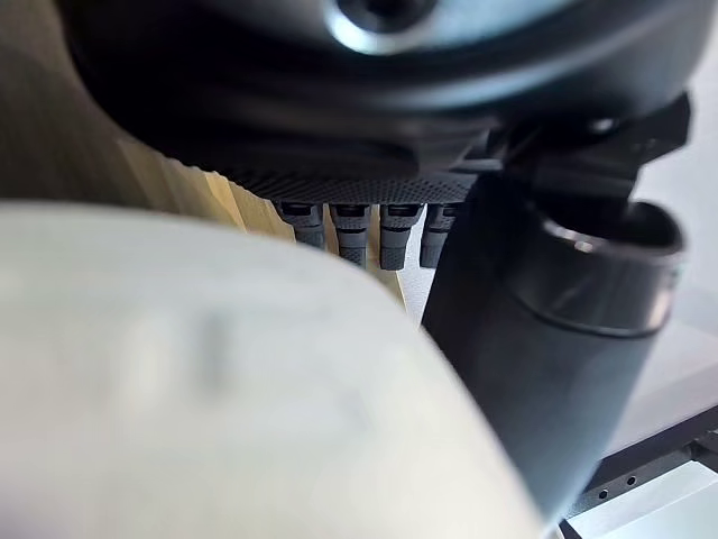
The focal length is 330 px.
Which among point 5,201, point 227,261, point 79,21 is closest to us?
point 79,21

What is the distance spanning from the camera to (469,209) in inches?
2.45

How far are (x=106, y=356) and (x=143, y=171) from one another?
0.190ft

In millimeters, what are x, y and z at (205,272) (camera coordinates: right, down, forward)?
(-41, -3, 81)

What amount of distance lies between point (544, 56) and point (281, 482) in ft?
0.212

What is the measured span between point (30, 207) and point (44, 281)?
17 millimetres

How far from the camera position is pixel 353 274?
0.141 m

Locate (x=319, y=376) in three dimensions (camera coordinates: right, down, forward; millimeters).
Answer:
(-13, 21, 78)

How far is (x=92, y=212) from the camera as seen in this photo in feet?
0.254

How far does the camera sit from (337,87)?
0.047 m

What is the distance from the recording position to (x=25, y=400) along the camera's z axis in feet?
0.225

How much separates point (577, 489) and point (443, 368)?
1.50 inches

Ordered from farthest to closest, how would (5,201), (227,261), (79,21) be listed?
(227,261) → (5,201) → (79,21)

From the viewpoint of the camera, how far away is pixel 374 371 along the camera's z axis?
8.2 centimetres

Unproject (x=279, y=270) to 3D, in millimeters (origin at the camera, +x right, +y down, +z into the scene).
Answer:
(-33, -6, 116)

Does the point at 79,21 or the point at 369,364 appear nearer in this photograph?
the point at 79,21

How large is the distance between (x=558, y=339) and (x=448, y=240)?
0.031m

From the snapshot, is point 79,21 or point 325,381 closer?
point 79,21

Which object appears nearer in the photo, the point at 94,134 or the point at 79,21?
the point at 79,21

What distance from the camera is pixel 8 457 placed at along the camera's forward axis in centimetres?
6.1

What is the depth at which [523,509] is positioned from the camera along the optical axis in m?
0.057

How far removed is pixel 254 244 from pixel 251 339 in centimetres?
4.0

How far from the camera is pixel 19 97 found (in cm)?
6.5
